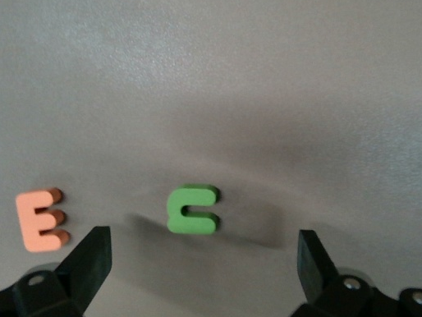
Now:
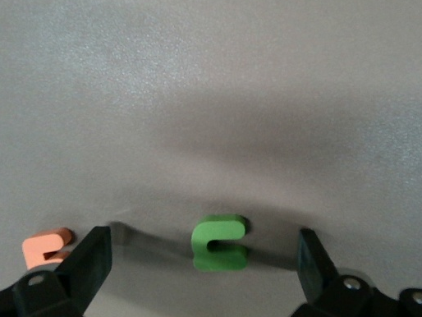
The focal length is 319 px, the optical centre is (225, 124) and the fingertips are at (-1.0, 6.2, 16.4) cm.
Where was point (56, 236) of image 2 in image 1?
[47, 194]
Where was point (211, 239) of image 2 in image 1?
[185, 204]
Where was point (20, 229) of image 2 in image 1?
[14, 186]
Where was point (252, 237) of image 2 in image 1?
[223, 206]
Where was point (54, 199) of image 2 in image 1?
[47, 161]
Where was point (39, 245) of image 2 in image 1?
[32, 201]
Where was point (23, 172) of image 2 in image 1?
[21, 134]
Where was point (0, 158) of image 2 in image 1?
[0, 121]
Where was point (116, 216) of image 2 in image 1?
[101, 179]
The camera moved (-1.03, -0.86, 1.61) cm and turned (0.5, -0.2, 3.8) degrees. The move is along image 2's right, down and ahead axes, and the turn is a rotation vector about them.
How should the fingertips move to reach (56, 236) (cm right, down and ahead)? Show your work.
Same point in image 1: (47, 194)
Lens distortion: small
Corrected for the turn = (47, 194) rotated by (-0.5, 0.2, -3.8) degrees = (53, 208)
Disparity in y = 208 - 236 = -28 px
Pixels from centre = 208 - 124 = 84 px
Depth = (focal length · move down - pixels from centre · move ahead) / disparity = (319 · (-0.86) - 84 · 1.61) / (-28) = (-274.34 - 135.24) / (-28) = -409.58 / (-28) = 14.6 cm
Right of the camera = (x - centre x) · depth / focal length = (56 - 225) · 14.6 / 319 = -7.7 cm
Down from the camera = (y - centre y) · depth / focal length = (236 - 124) · 14.6 / 319 = 5.1 cm
Offset = (right, down, depth) - fingertips = (-7.7, 5.1, 14.6) - (-1.0, 6.2, 16.4) = (-6.7, -1.1, -1.8) cm
Is that point where the fingertips would close? no
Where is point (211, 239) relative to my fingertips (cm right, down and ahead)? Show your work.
Same point in image 1: (185, 204)
Lens distortion: small
Corrected for the turn = (185, 204) rotated by (-0.5, 0.2, -3.8) degrees = (192, 209)
Disparity in y = 209 - 239 = -30 px
Pixels from centre = 209 - 124 = 85 px
Depth = (focal length · move down - pixels from centre · move ahead) / disparity = (319 · (-0.86) - 85 · 1.61) / (-30) = (-274.34 - 136.85) / (-30) = -411.19 / (-30) = 13.7 cm
Right of the camera = (x - centre x) · depth / focal length = (211 - 225) · 13.7 / 319 = -0.6 cm
Down from the camera = (y - centre y) · depth / focal length = (239 - 124) · 13.7 / 319 = 4.9 cm
Offset = (right, down, depth) - fingertips = (-0.6, 4.9, 13.7) - (-1.0, 6.2, 16.4) = (0.4, -1.3, -2.7) cm
Is that point where the fingertips would close? maybe
